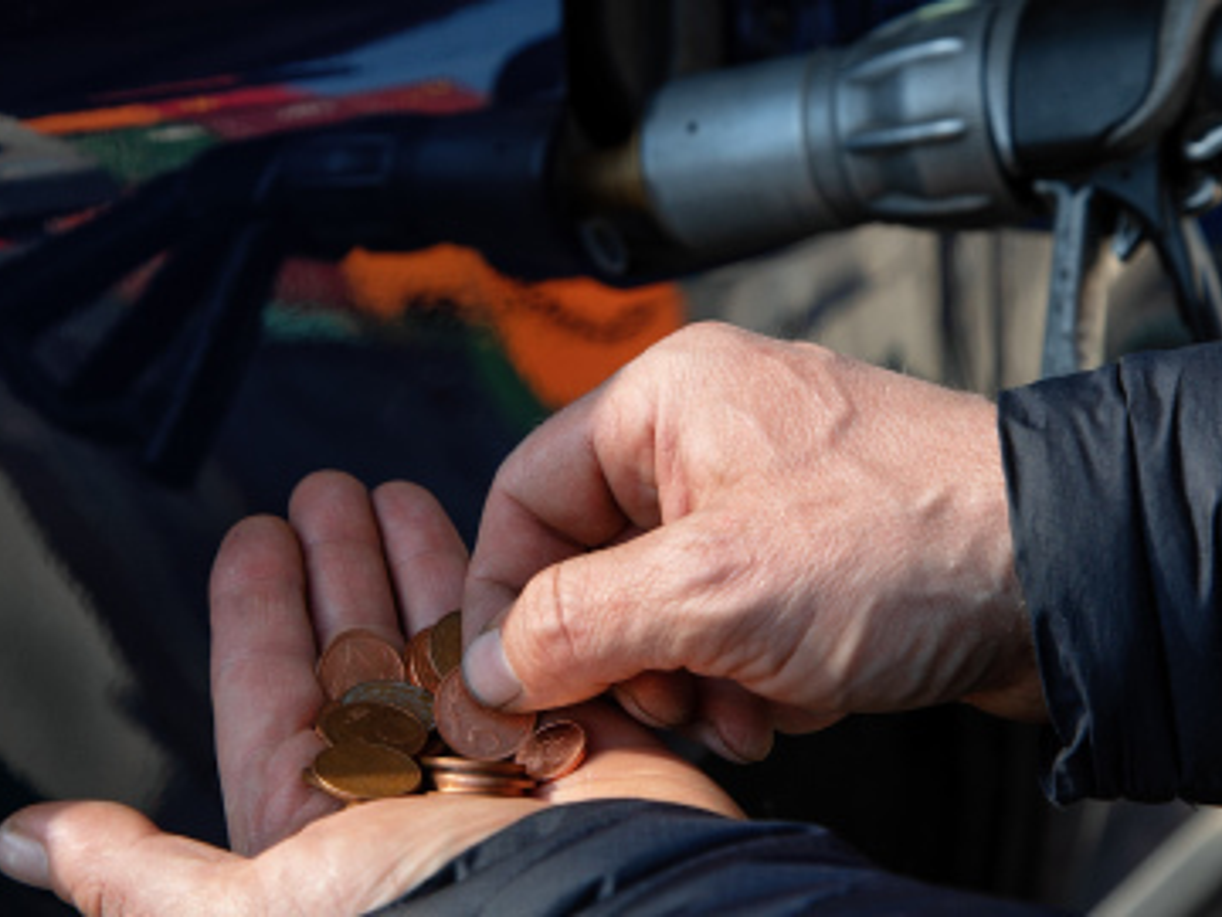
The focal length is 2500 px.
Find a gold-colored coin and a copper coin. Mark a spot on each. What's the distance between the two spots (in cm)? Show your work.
Gold-colored coin: at (364, 772), depth ~ 46.2 cm
Copper coin: at (371, 728), depth ~ 48.3 cm
Offset in the image plane ~ 0.6 cm
Depth offset = 48.3 - 46.2 = 2.1 cm
Straight-line distance = sqrt(offset in the image plane**2 + depth offset**2) = sqrt(0.6**2 + 2.1**2) = 2.2 cm
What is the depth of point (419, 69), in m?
0.556
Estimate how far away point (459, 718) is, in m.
0.483
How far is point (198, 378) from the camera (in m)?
0.510
